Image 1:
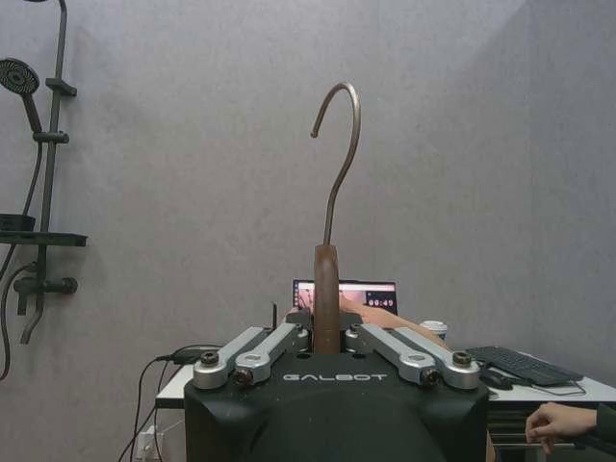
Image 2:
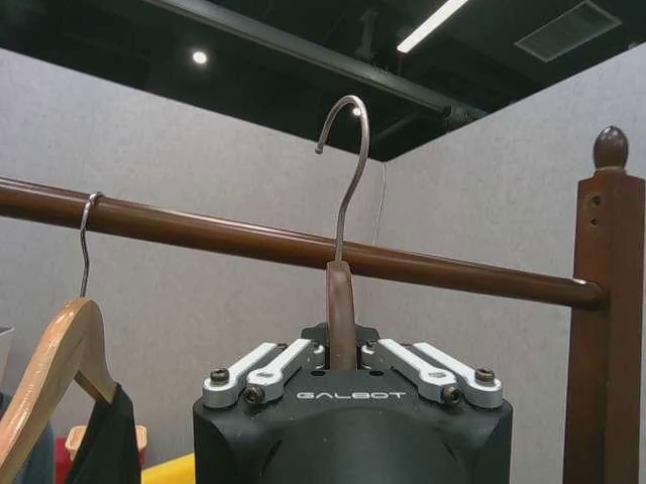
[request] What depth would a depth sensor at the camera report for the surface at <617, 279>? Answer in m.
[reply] The camera is 0.33 m from the surface at <617, 279>.
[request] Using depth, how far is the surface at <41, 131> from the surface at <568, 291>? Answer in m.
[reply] Close to 1.04 m.
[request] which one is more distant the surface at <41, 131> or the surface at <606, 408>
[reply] That's the surface at <41, 131>.
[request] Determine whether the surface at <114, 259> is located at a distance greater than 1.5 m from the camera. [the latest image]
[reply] no
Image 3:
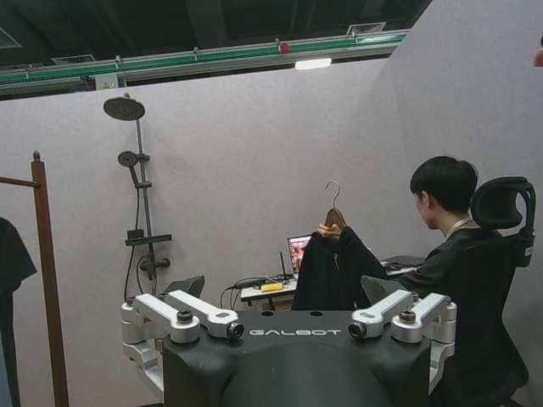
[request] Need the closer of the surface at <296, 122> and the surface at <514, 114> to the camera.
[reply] Closer: the surface at <514, 114>
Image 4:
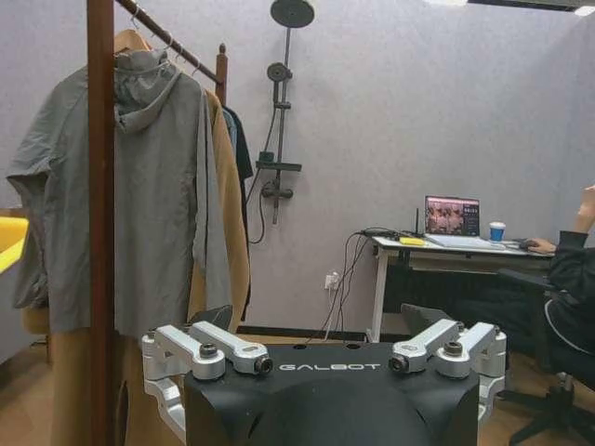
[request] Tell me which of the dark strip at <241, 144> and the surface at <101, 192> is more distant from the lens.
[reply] It's the dark strip at <241, 144>.
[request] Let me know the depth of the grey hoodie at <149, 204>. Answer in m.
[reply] 0.82 m or so.
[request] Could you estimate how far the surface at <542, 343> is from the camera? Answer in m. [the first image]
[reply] 1.39 m, roughly.
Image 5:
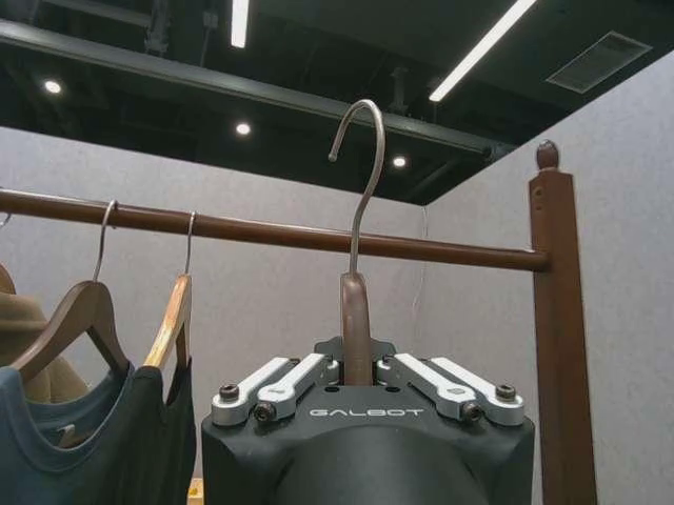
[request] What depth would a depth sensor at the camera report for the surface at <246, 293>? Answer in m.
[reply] 1.12 m or so.
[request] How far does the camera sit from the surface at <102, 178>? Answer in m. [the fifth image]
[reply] Depth: 1.06 m.
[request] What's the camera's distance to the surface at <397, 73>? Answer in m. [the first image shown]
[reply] Maybe 1.48 m.
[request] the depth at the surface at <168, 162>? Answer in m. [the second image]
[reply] 0.97 m or so.
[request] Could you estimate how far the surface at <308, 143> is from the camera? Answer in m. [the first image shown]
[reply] Close to 1.41 m.
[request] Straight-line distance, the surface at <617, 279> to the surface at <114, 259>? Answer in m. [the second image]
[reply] It comes to 0.94 m.
